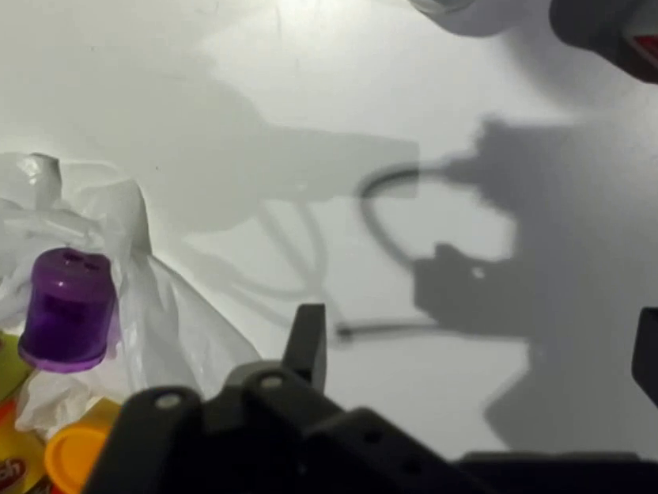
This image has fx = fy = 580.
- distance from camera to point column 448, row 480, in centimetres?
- 8.0 centimetres.
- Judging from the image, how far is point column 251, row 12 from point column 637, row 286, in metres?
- 0.254 metres.
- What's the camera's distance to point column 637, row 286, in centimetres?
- 31.1 centimetres.
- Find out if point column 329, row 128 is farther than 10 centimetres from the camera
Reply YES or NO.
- YES.
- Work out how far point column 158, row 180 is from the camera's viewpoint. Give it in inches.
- 13.3 inches.
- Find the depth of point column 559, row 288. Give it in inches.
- 12.6 inches.
